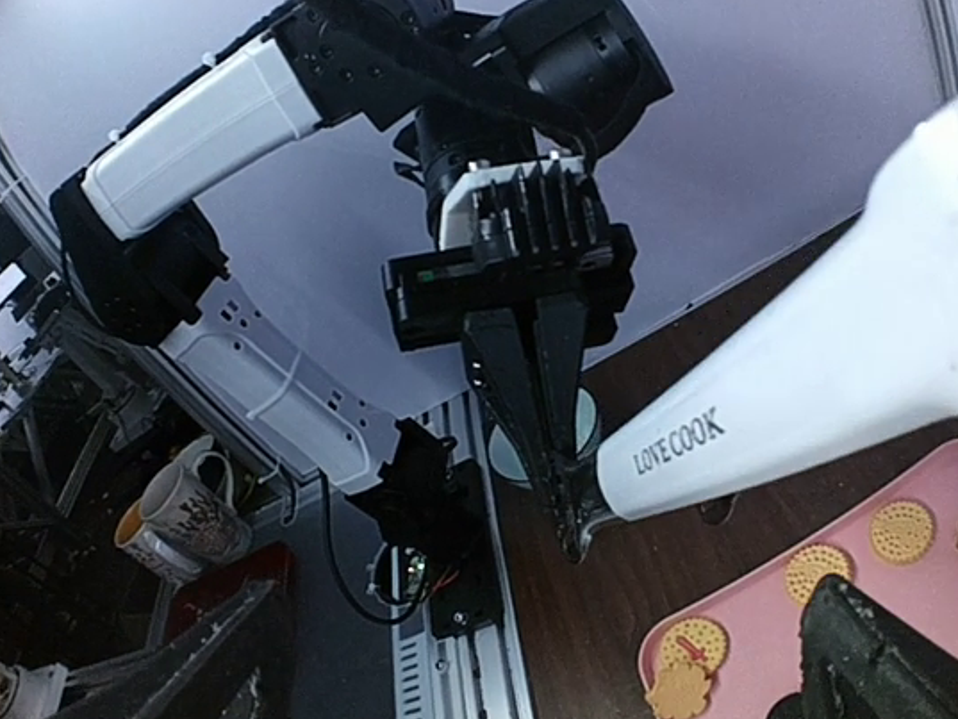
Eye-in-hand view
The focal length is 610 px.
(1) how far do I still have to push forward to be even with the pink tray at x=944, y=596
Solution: 13.7 cm
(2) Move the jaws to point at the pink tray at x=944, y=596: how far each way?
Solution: 26.8 cm to the right; 21.5 cm down
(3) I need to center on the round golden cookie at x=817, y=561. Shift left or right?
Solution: right
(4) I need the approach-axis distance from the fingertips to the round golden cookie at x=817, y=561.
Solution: 20.0 cm
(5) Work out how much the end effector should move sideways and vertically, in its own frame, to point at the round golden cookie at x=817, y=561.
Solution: 19.6 cm to the right; 22.9 cm down
